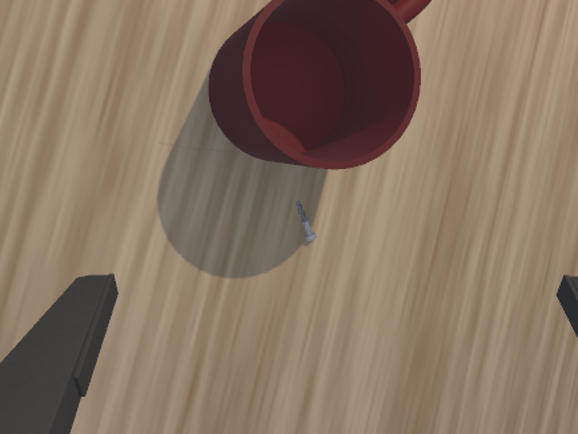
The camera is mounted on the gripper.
Counting only the direction the gripper points, the bolt is ahead of the jaw tips by 143 millimetres.
In the pointing direction, the distance still to close between the jaws and the mug is 187 millimetres.
To be in line with the point at <200, 4>, the fingertips should slide 53 millimetres left.
Centering the tool tip on the point at <498, 79> calls for a sideways translation of 111 millimetres right.
Looking down the gripper's axis, the fingertips are behind the point at <498, 79> by 218 millimetres.
